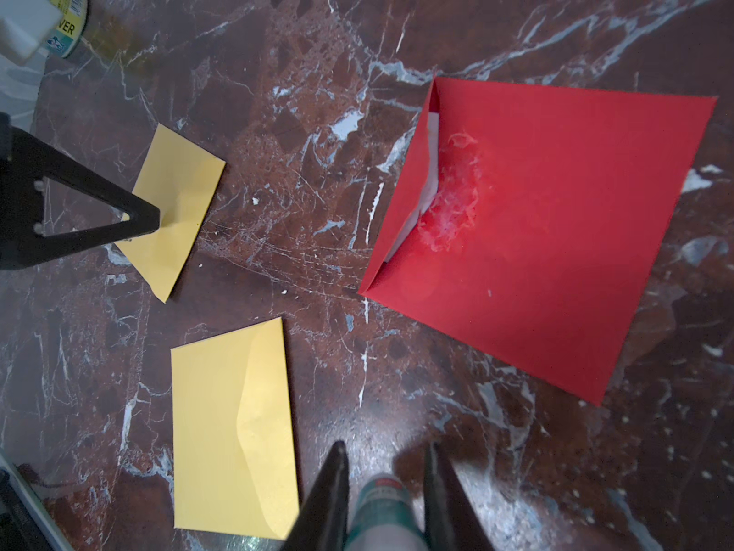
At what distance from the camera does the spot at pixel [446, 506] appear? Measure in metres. 0.067 metres
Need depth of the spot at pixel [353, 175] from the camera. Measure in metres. 0.177 metres
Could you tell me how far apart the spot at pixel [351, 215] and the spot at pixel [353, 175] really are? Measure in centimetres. 2.2 centimetres
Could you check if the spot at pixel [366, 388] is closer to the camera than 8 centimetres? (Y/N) N
